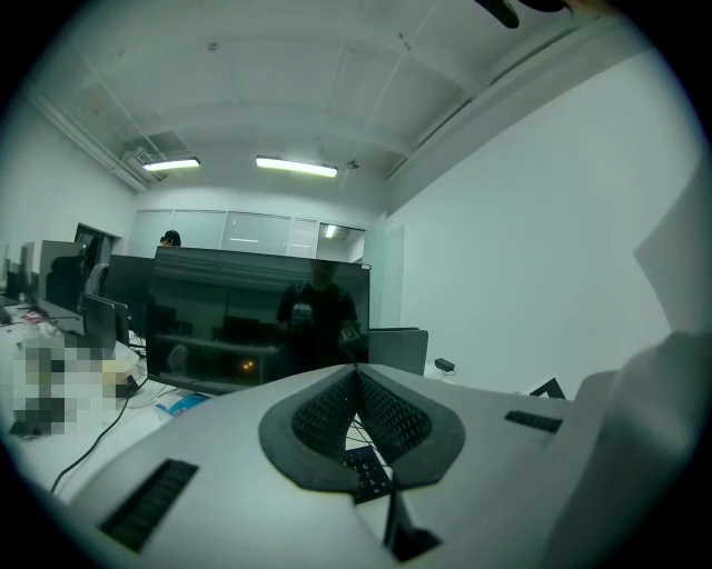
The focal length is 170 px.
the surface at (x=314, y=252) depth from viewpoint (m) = 3.29
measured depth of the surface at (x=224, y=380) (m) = 0.33
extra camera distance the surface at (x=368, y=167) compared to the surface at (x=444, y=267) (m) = 1.84
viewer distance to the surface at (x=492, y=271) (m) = 1.21
